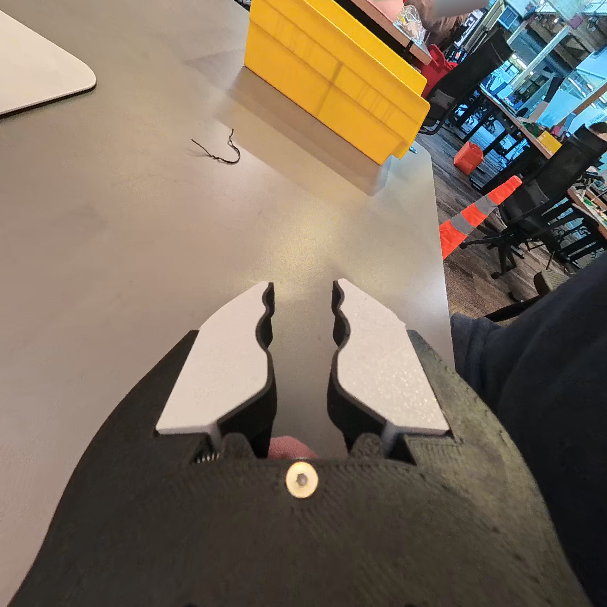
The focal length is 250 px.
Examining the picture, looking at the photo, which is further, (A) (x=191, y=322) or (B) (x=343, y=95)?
(B) (x=343, y=95)

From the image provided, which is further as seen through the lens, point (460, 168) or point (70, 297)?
point (460, 168)

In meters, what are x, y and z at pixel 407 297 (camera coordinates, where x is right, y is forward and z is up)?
(0.115, 0.280, 0.006)

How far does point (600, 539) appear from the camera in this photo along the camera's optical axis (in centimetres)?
16.5

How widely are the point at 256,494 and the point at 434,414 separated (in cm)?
4.6

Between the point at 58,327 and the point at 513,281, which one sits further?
the point at 513,281

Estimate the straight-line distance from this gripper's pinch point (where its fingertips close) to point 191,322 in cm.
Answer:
7.6

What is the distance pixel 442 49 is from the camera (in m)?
2.144

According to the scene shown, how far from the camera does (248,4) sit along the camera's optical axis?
2.775 meters

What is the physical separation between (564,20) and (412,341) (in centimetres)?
804.4

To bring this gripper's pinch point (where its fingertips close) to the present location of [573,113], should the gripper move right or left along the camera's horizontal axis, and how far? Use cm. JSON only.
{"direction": "right", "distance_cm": 473.7}

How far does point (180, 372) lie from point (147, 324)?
0.295ft

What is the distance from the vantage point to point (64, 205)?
0.524ft

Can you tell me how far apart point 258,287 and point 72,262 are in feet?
0.380

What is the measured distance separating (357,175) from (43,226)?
13.98 inches

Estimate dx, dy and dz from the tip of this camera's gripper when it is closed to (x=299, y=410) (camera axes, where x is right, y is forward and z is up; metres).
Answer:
(-0.003, 0.019, -0.079)

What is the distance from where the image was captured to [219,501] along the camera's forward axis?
46 mm

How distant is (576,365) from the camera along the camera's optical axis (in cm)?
20.7

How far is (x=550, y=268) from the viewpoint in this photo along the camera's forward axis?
10.801ft

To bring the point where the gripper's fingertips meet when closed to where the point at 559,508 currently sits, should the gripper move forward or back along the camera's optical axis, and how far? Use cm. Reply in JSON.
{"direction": "forward", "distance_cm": 4.2}

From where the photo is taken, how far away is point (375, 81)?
13.74 inches

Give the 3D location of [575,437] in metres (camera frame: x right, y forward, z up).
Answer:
(0.208, 0.194, -0.102)

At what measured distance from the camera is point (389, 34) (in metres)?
1.281

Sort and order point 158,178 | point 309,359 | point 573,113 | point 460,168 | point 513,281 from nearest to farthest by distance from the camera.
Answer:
1. point 309,359
2. point 158,178
3. point 513,281
4. point 460,168
5. point 573,113

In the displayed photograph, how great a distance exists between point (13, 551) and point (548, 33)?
318.22 inches

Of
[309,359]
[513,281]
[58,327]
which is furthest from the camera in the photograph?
[513,281]

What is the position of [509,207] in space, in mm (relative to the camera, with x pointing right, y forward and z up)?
(1756, 2174, 822)
